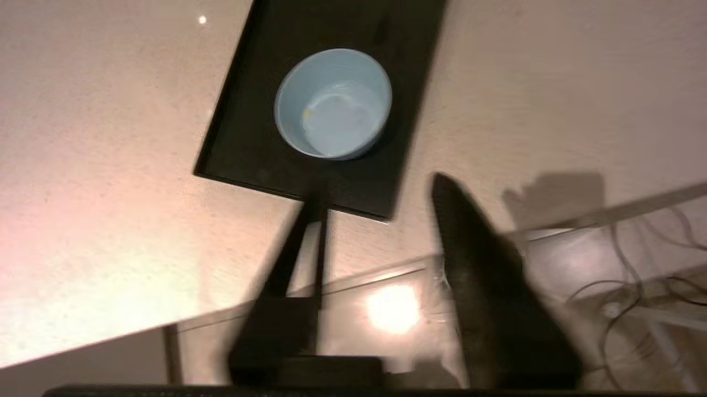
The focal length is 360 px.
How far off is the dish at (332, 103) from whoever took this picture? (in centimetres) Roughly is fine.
43 centimetres
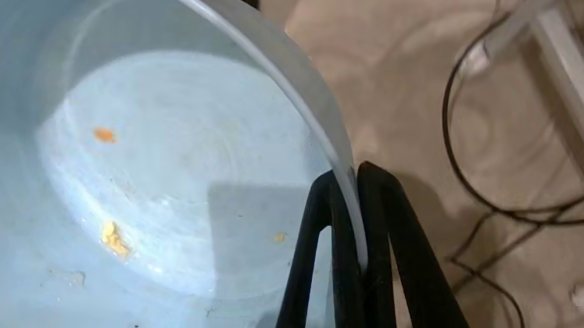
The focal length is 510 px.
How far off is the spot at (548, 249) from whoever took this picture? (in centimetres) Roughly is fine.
63 centimetres
